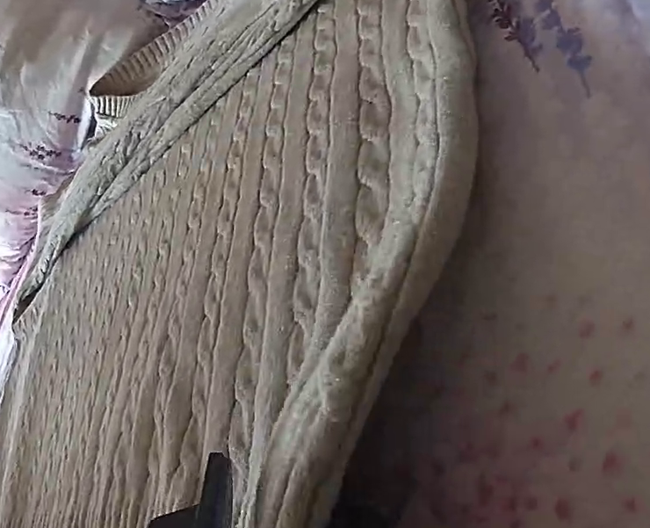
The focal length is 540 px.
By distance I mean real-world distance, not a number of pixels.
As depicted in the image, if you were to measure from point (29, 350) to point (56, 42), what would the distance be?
307mm

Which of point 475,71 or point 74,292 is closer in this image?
point 475,71

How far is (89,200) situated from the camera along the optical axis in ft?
1.35

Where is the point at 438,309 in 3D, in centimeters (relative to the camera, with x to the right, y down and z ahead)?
(2.9, 1.1, 13.5)

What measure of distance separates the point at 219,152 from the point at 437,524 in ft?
0.68

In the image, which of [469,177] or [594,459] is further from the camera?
[469,177]

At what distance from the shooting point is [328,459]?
9.9cm

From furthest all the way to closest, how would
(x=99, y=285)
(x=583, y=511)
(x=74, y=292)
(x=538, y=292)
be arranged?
(x=74, y=292)
(x=99, y=285)
(x=538, y=292)
(x=583, y=511)

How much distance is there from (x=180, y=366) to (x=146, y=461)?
0.04 meters

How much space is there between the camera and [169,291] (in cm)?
23.7

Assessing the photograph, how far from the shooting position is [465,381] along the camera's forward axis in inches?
4.71

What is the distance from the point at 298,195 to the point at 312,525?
122mm

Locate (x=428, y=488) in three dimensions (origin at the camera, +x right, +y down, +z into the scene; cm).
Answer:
(2.4, 5.0, 11.4)

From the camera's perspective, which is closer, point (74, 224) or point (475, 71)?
point (475, 71)

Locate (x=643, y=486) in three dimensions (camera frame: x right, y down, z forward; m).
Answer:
(0.060, 0.038, 0.081)

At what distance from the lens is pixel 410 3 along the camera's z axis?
0.19 metres

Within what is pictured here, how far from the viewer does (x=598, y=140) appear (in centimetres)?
11.8

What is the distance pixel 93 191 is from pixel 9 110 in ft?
0.68

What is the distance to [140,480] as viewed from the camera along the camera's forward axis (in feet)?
0.61

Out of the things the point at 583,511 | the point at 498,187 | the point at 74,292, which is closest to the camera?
the point at 583,511

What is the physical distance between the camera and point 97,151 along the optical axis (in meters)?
0.44

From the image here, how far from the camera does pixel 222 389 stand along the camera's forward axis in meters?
0.17

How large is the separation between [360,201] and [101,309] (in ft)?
0.67
